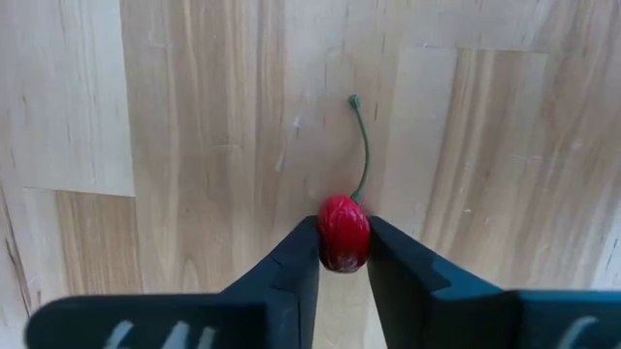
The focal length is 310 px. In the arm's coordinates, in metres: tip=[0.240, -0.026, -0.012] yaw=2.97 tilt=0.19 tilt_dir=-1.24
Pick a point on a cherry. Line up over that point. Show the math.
Cherry: pixel (343, 233)
Going straight down, the gripper lands at: (345, 228)
Gap right in the picture ≈ -0.001 m
Gap up in the picture ≈ 0.004 m
Picture right, in the arm's axes = (cos(yaw), sin(yaw)) = (cos(2.97), sin(2.97)) = (-0.985, 0.171)
Picture up, in the arm's axes = (-sin(yaw), cos(yaw)) = (-0.171, -0.985)
Move = gap right × picture right + gap up × picture up = -0.001 × (-0.985, 0.171) + 0.004 × (-0.171, -0.985) = (0.000, -0.004) m
Goal = tip + move = (0.240, -0.026) + (0.000, -0.004) = (0.240, -0.030) m
Distance to move = √(0.000² + (-0.004)²) = 0.004 m
Lined up before the move (within 0.02 m)? 0.004 < 0.02, so yes
